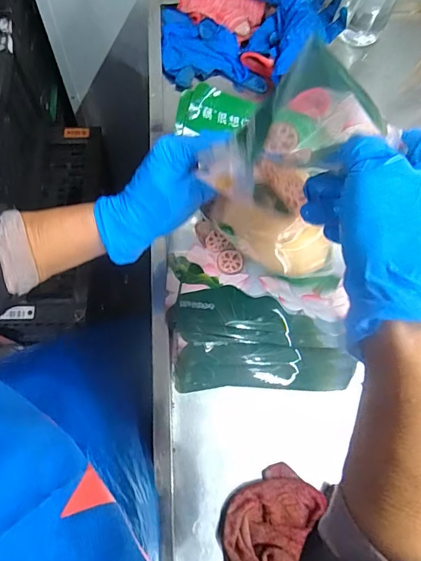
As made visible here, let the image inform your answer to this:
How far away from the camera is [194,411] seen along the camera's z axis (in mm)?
476

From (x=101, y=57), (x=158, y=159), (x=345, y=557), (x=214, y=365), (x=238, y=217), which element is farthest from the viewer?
(x=101, y=57)

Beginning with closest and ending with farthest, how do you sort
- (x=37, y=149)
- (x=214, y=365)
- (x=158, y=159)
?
(x=158, y=159) < (x=214, y=365) < (x=37, y=149)

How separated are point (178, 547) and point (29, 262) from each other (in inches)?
12.10

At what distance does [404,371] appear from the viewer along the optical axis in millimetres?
184

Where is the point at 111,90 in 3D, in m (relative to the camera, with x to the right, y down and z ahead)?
(-0.209, -0.401, 0.851)

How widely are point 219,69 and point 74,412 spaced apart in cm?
50.1

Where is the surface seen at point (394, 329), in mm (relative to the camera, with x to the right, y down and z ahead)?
(76, 20, 186)

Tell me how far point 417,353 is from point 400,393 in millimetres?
18

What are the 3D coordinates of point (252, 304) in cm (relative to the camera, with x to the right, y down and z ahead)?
(4.6, 2.5, 48.1)

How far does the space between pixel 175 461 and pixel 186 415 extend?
4.5cm

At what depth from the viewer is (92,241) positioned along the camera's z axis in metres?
0.355

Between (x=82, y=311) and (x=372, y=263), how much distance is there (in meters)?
0.600

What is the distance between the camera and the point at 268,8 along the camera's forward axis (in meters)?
0.594

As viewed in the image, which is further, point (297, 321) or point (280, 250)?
point (297, 321)

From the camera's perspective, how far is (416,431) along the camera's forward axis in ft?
0.597

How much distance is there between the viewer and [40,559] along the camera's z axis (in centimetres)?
20.1

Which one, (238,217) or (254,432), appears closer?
(238,217)

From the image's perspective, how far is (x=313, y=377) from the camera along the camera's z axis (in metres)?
0.480

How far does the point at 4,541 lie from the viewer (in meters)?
0.186

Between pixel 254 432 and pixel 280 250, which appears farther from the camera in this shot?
pixel 254 432

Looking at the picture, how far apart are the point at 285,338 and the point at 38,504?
31.3 centimetres

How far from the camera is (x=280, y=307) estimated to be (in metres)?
0.485
